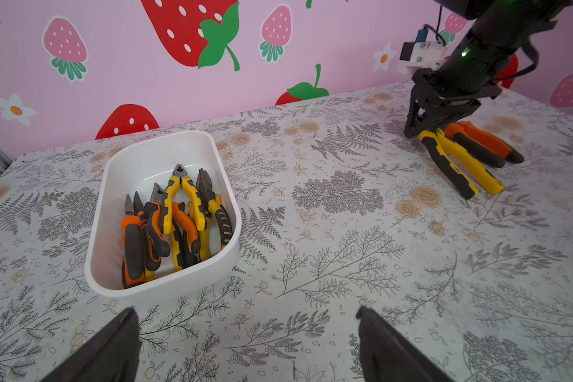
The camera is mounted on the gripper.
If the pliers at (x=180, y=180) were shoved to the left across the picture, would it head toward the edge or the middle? the edge
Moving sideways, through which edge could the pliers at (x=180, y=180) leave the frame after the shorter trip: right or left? left
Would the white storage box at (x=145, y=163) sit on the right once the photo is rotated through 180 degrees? yes
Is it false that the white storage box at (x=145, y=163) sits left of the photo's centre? no
